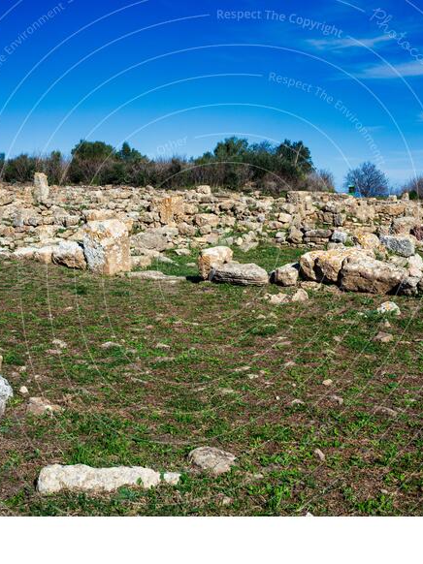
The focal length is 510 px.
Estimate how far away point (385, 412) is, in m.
6.625
